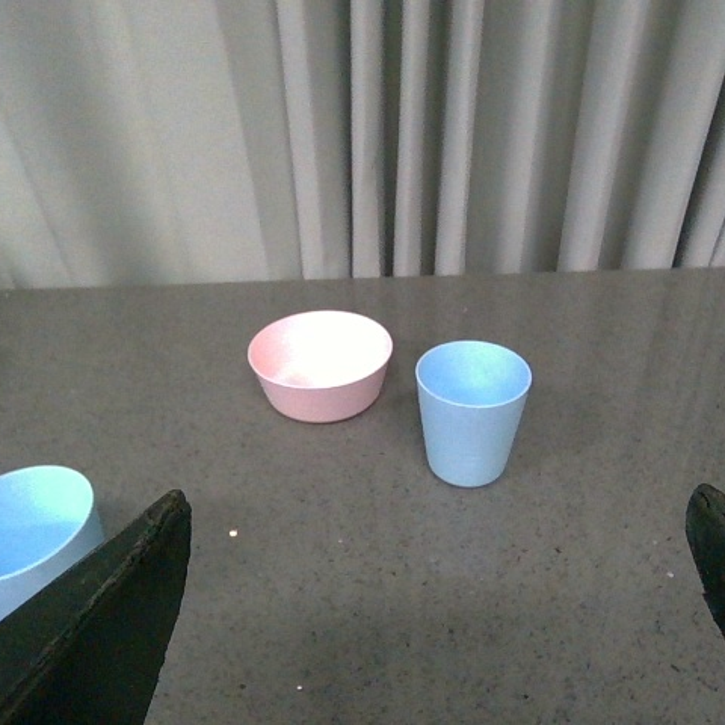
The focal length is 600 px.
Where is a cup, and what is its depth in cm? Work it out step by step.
Location: (472, 381)
Opposite edges: (469, 341), (487, 482)
Apparent size = √((487 − 469)² + (482 − 341)²) = 142 px
Actual size ≈ 10.2 cm
Depth = focal length × actual size ÷ apparent size = 600 × 10.2 ÷ 142 = 43.1 cm
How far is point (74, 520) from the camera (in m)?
0.35
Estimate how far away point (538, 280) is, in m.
0.73
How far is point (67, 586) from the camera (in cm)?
7.4
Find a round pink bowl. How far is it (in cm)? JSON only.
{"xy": [317, 361], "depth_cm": 56.1}
